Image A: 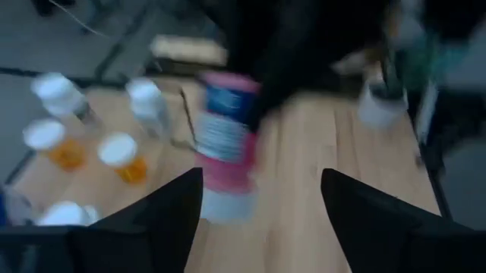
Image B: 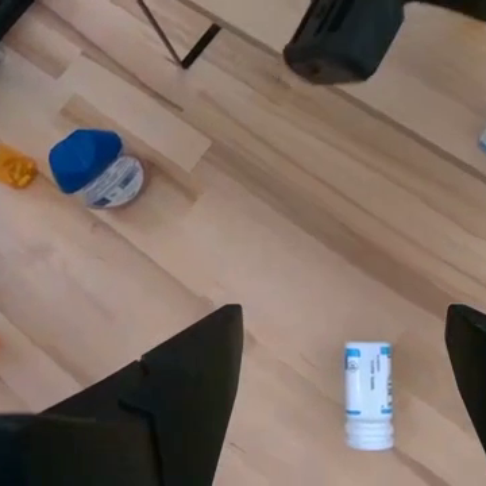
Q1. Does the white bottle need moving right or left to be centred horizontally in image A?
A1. right

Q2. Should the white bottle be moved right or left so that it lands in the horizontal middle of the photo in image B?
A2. left

